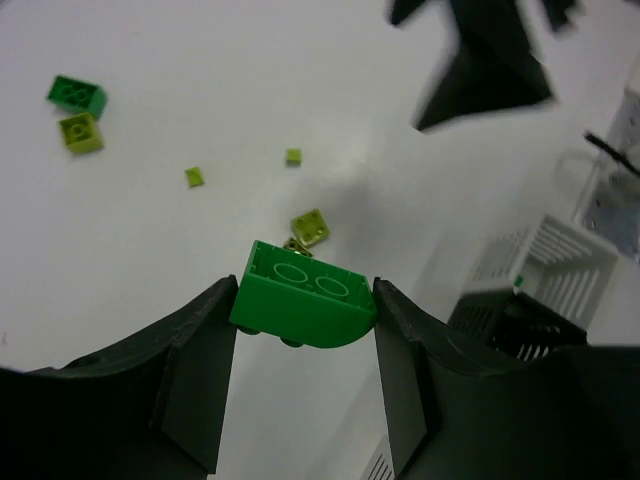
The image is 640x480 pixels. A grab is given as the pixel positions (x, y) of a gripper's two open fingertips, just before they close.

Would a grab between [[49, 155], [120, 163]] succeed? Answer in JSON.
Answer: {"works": false, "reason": "slips"}

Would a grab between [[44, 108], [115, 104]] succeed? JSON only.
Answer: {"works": true}

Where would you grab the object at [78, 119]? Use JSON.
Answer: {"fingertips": [[47, 107], [107, 114]]}

